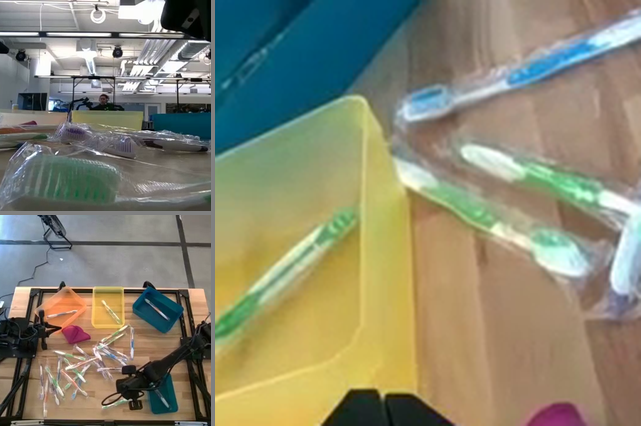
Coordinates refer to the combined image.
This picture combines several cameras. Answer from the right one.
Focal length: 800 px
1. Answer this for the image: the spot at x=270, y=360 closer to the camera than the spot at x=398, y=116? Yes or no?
Yes.
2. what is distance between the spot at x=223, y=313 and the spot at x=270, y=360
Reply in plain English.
The 3D distance between the spot at x=223, y=313 and the spot at x=270, y=360 comes to 46 millimetres.
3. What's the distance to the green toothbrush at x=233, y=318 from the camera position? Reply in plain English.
The distance from the camera to the green toothbrush at x=233, y=318 comes out to 452 millimetres.
